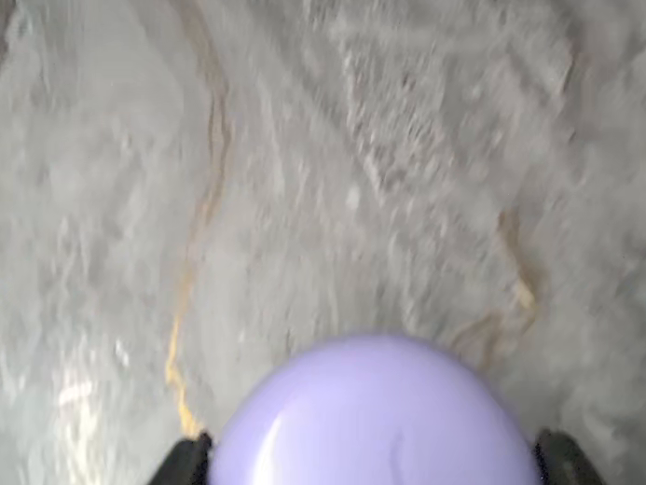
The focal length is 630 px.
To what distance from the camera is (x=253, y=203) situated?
186 millimetres

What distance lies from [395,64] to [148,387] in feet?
0.38

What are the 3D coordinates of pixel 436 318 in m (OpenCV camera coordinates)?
(0.031, 0.017, 0.170)

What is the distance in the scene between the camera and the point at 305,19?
8.24 inches

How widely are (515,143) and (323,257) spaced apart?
0.07 metres

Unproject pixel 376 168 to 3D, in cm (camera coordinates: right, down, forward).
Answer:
(1.6, -2.2, 18.7)

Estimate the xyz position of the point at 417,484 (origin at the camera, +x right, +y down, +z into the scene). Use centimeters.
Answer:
(1.2, 2.7, 8.4)

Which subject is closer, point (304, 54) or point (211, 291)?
point (211, 291)

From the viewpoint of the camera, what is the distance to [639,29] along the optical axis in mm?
198

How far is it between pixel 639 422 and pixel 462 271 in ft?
0.18

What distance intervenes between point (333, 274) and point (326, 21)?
0.09 m

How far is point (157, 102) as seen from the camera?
202mm

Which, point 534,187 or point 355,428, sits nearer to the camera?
point 355,428

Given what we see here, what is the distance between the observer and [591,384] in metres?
0.16

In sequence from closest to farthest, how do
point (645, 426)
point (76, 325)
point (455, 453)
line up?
point (455, 453) → point (645, 426) → point (76, 325)

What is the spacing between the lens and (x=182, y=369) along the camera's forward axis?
17.1 centimetres

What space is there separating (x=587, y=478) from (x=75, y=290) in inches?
5.52

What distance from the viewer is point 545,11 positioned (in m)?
0.20

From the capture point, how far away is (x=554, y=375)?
162 mm

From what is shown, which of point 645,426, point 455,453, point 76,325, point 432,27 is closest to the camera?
point 455,453

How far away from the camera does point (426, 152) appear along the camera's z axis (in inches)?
7.37

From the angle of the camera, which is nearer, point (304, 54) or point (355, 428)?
point (355, 428)

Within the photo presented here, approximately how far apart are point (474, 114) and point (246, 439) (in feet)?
0.43
